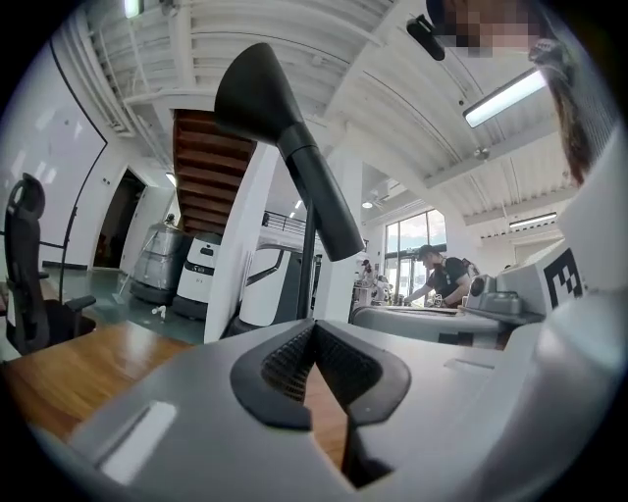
The z-distance from the camera to the surface at (293, 258) is 1.47m.
In this photo, of the surface at (220, 276) and the surface at (284, 181), the one closer to the camera is the surface at (220, 276).
The surface at (207, 143) is at a depth of 1.54m.
Measured from the camera, the surface at (210, 162) sits behind the surface at (252, 188) by 0.43m.
From the lens, the surface at (340, 152) is about 1.49m away.
The 3D distance between the surface at (284, 181) and the surface at (293, 258) comes to 5.45m.
